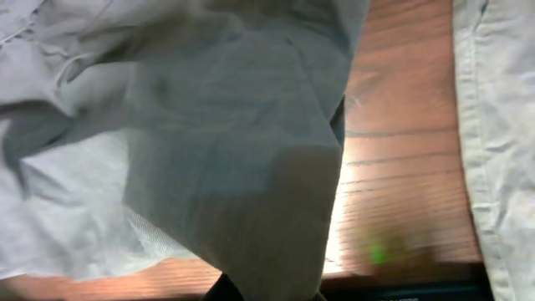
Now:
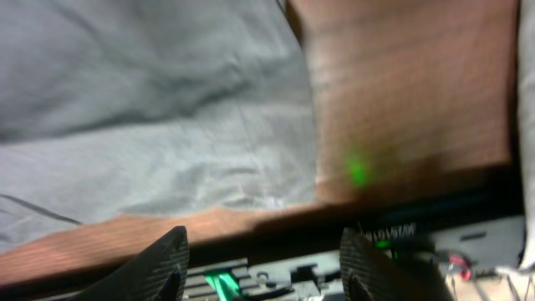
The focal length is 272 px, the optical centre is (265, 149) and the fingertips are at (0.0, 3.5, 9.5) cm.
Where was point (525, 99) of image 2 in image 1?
[475, 217]
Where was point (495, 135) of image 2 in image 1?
[469, 239]
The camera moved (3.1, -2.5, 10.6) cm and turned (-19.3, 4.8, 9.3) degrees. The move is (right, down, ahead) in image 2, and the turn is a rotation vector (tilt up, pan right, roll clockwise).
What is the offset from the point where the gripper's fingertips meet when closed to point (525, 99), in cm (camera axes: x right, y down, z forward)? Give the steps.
Same point in image 1: (475, 217)
Lens distortion: small
Without the rotation = (475, 217) rotated by (19.3, -4.8, -9.3) degrees = (440, 92)
Parallax in x = 440 - 525 = -85 px
Pixels from centre = 440 - 265 = 175 px
Depth = (focal length · move right - pixels from centre · move ahead) / parallax = (272 · 3.1 - 175 · 10.6) / (-85) = (843.2 - 1855) / (-85) = -1011.8 / (-85) = 11.9 cm
Right of the camera = (x - centre x) · depth / focal length = (525 - 265) · 11.9 / 272 = 11.4 cm
Down from the camera = (y - centre y) · depth / focal length = (99 - 149) · 11.9 / 272 = -2.2 cm
Offset = (right, down, depth) - fingertips = (11.4, -2.2, 11.9) - (0.0, 3.5, 9.5) = (11.4, -5.7, 2.4) cm
Between the fingers? no
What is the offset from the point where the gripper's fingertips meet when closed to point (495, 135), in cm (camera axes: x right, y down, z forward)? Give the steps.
Same point in image 1: (469, 239)
Lens distortion: small
Without the rotation = (469, 239) rotated by (19.3, -4.8, -9.3) degrees = (433, 113)
Parallax in x = 433 - 495 = -62 px
Pixels from centre = 433 - 265 = 168 px
Depth = (focal length · move right - pixels from centre · move ahead) / parallax = (272 · 3.1 - 168 · 10.6) / (-62) = (843.2 - 1780.8) / (-62) = -937.6 / (-62) = 15.1 cm
Right of the camera ≈ 13.0 cm
Down from the camera ≈ -0.8 cm
Offset = (right, down, depth) - fingertips = (13.0, -0.8, 15.1) - (0.0, 3.5, 9.5) = (13.0, -4.3, 5.6) cm
Between the fingers? no
